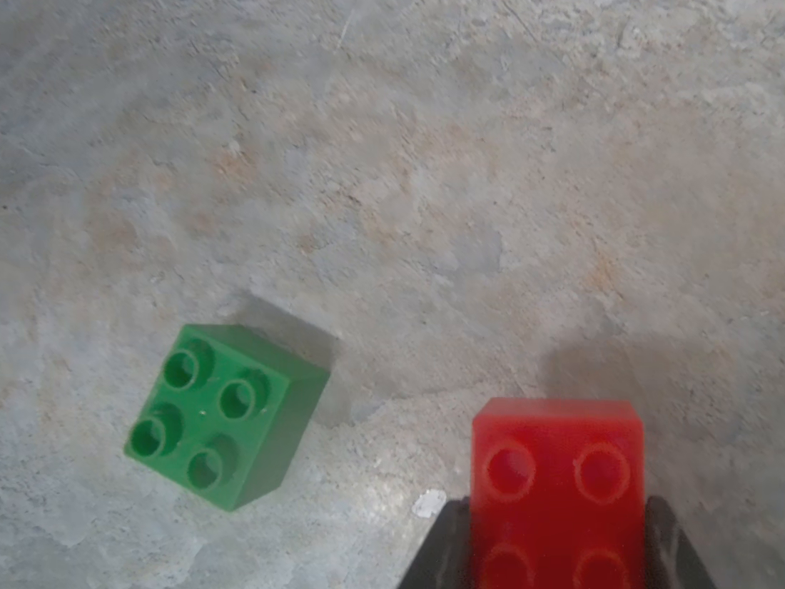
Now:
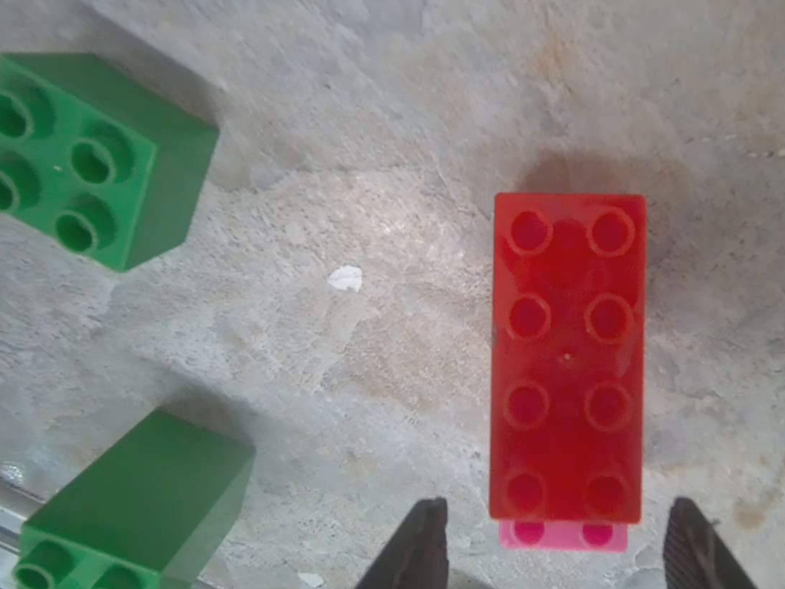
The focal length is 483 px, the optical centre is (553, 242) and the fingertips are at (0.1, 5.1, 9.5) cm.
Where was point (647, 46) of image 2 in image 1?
[677, 254]
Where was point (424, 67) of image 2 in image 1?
[502, 296]
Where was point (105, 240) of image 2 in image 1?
[226, 475]
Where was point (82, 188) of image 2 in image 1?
[219, 428]
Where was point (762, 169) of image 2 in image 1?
out of view
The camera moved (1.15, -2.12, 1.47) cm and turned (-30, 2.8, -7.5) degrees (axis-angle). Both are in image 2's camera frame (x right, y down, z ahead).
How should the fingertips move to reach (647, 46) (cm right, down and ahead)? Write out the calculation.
Same point in image 1: (677, 254)
Lens distortion: small, but non-square pixels can throw off triangulation
Estimated depth: about 10.8 cm
Right of the camera: about 2.1 cm
Down from the camera: about -4.1 cm
From the fingertips = (right, down, depth) - fingertips = (2.1, -4.1, 10.8) - (0.1, 5.1, 9.5) = (2.0, -9.2, 1.3) cm
Between the fingers? no
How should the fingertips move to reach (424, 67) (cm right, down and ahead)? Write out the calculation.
Same point in image 1: (502, 296)
Lens distortion: small
Corrected for the turn = (502, 296) rotated by (30, -2.8, 7.5) degrees = (483, 21)
Disparity in x = 483 - 424 = 59 px
Pixels from centre = 483 - 553 = -70 px
Depth = (focal length * move right - pixels from centre * move ahead) / disparity = (483 * 1.15 - (-70) * 1.47) / 59 = (555.45 - (-102.9)) / 59 = 658.35 / 59 = 11.2 cm
Right of the camera: about -3.0 cm
Down from the camera: about -3.8 cm
From the fingertips = (right, down, depth) - fingertips = (-3.0, -3.8, 11.2) - (0.1, 5.1, 9.5) = (-3.1, -8.9, 1.7) cm
Between the fingers? no
